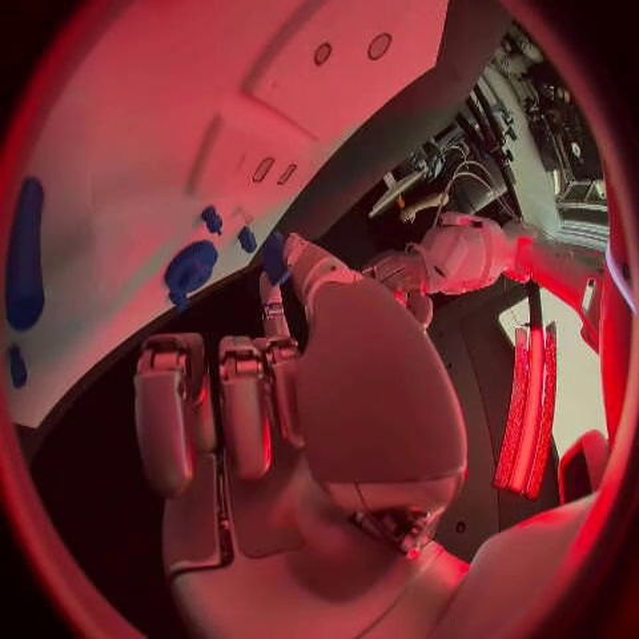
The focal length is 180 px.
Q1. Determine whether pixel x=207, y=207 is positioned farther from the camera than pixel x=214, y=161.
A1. Yes.

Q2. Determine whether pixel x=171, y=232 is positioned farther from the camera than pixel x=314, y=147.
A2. No.

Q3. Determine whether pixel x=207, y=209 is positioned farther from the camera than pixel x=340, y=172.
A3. No.

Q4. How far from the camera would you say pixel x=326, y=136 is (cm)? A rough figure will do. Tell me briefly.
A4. In this image, the depth of pixel x=326, y=136 is roughly 14 centimetres.

